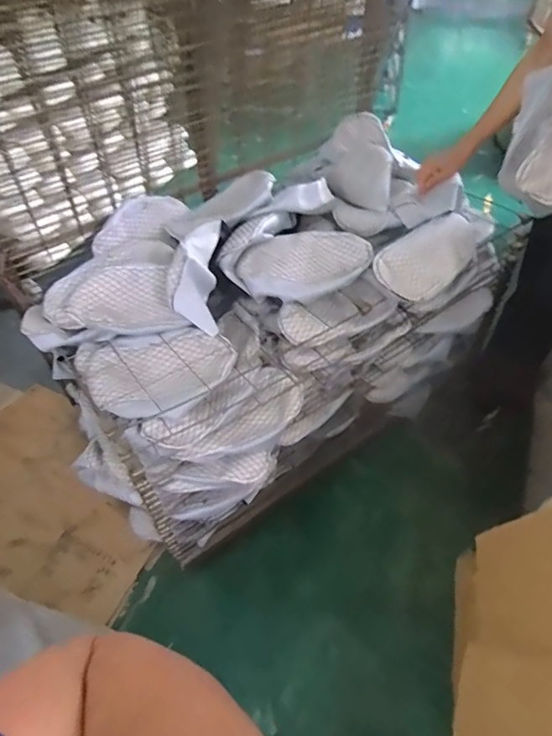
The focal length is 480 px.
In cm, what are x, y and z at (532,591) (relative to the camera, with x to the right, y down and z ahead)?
(35.2, 30.7, 66.2)

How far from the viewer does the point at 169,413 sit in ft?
3.05

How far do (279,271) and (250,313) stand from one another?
137 mm

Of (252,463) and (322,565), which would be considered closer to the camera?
(252,463)

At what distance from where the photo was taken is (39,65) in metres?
0.93

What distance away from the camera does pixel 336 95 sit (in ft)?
4.61

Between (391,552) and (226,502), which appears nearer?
(226,502)

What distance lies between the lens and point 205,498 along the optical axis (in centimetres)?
109.9

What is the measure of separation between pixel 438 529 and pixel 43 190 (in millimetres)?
1297

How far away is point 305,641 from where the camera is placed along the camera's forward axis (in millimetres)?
1208

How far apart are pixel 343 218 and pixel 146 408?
2.347ft

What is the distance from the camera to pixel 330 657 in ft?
3.88

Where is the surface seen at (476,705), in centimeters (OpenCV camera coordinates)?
(27.3, 45.8, 65.5)

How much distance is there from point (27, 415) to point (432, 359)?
4.382ft

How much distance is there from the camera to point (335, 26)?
1242 mm

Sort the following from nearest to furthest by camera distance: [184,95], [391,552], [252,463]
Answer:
[252,463], [184,95], [391,552]

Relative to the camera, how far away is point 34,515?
1398 millimetres

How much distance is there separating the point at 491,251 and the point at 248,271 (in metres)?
0.64

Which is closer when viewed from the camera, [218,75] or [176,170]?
[218,75]

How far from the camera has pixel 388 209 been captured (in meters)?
1.24

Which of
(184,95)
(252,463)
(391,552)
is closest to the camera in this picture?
(252,463)

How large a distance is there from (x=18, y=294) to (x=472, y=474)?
1.33m

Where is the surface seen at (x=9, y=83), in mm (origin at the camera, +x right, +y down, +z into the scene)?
(-506, -541, 916)
